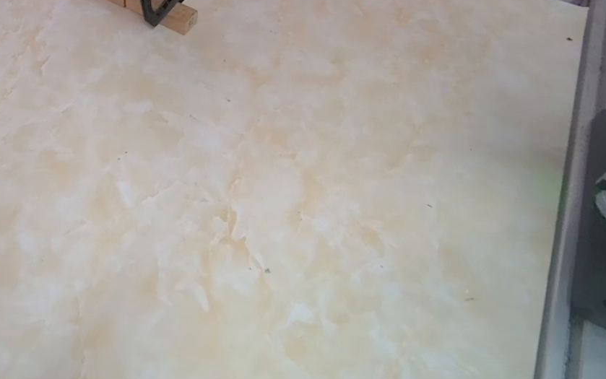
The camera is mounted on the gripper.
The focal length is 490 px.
Measured from the camera, the farther of the point at (157, 362) and the point at (423, 336) is the point at (423, 336).
Of the point at (126, 35) and the point at (23, 263), the one with the larger depth is the point at (126, 35).
In this image, the depth of the point at (365, 364) is roughly 0.343 meters.
Taking depth into account, the point at (41, 217) and the point at (389, 326) are 0.253 meters apart.
